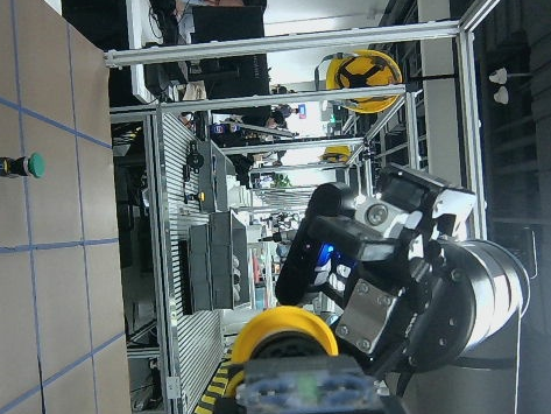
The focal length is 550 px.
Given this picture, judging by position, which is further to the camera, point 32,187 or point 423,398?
point 32,187

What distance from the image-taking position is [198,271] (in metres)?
2.161

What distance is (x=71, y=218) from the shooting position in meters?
1.104

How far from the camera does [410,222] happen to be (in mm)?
275

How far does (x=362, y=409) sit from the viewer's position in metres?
0.129

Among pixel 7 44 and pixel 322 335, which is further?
pixel 7 44

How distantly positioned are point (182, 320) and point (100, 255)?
28.61 inches

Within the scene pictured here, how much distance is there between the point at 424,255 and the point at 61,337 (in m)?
0.891

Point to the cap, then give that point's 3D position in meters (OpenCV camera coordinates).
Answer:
(284, 337), at (0.003, 0.047, 0.196)

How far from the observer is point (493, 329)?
0.346 meters

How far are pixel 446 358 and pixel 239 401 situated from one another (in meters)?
0.212

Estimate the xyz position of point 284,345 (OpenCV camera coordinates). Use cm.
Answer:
(0.3, 5.0, 19.3)

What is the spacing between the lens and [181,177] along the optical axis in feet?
7.250

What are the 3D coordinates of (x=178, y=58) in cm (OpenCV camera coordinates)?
(-24.2, -37.0, 137.9)

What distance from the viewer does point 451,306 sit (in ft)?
1.007

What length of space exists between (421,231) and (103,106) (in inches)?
47.53

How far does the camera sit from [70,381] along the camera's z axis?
3.360ft

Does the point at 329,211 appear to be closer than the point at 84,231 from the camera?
Yes
